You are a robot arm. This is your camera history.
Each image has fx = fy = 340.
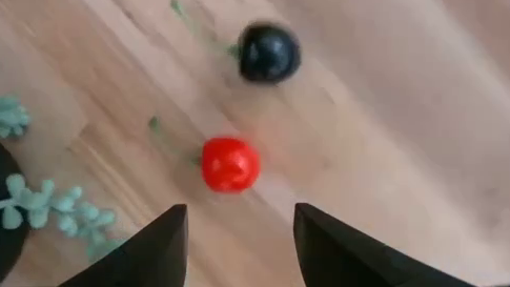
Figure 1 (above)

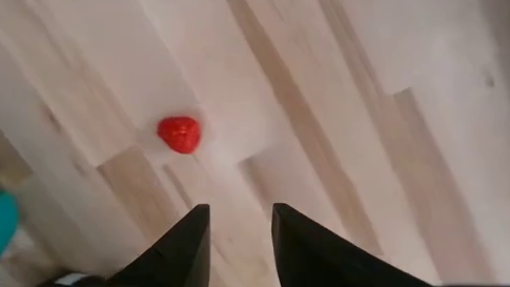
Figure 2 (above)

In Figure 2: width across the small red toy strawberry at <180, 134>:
2.8 centimeters
